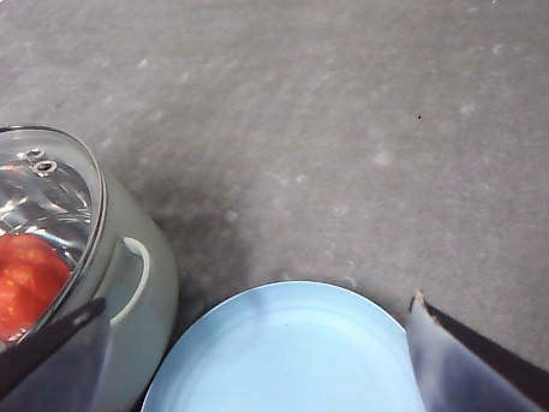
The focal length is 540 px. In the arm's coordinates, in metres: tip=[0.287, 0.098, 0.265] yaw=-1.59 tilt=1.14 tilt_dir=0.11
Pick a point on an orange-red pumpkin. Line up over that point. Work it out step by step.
Orange-red pumpkin: at (7, 282)
Going straight down, the gripper lands: below the image
Gap right in the image ≈ -0.227 m
Gap up in the image ≈ 0.154 m
Image right, in the arm's axes = (cos(yaw), sin(yaw)) = (cos(-1.59), sin(-1.59)) = (-0.019, -1.000)
Image up, in the arm's axes = (-sin(yaw), cos(yaw)) = (1.000, -0.019)
Move = gap right × image right + gap up × image up = -0.227 × (-0.019, -1.000) + 0.154 × (1.000, -0.019) = (0.158, 0.224) m
Goal = tip + move = (0.287, 0.098) + (0.158, 0.224) = (0.445, 0.322) m
Length of the move = √(0.158² + 0.224²) = 0.274 m
Lined up before the move (within 0.02 m)? 0.274 ≥ 0.02, so no
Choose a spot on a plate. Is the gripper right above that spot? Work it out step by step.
Plate: at (286, 390)
Going straight down, the gripper lands: below the image
Gap right in the image ≈ -0.044 m
Gap up in the image ≈ 0.093 m
Image right, in the arm's axes = (cos(yaw), sin(yaw)) = (cos(-1.59), sin(-1.59)) = (-0.019, -1.000)
Image up, in the arm's axes = (-sin(yaw), cos(yaw)) = (1.000, -0.019)
Move = gap right × image right + gap up × image up = -0.044 × (-0.019, -1.000) + 0.093 × (1.000, -0.019) = (0.094, 0.042) m
Goal = tip + move = (0.287, 0.098) + (0.094, 0.042) = (0.381, 0.140) m
Length of the move = √(0.094² + 0.042²) = 0.103 m
Lined up (within 0.02 m)? 0.103 ≥ 0.02, so no
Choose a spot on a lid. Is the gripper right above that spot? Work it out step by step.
Lid: at (23, 197)
Going straight down, the gripper lands: below the image
Gap right in the image ≈ -0.245 m
Gap up in the image ≈ 0.242 m
Image right, in the arm's axes = (cos(yaw), sin(yaw)) = (cos(-1.59), sin(-1.59)) = (-0.019, -1.000)
Image up, in the arm's axes = (-sin(yaw), cos(yaw)) = (1.000, -0.019)
Move = gap right × image right + gap up × image up = -0.245 × (-0.019, -1.000) + 0.242 × (1.000, -0.019) = (0.247, 0.240) m
Goal = tip + move = (0.287, 0.098) + (0.247, 0.240) = (0.534, 0.338) m
Length of the move = √(0.247² + 0.240²) = 0.344 m
Lined up (within 0.02 m)? 0.344 ≥ 0.02, so no
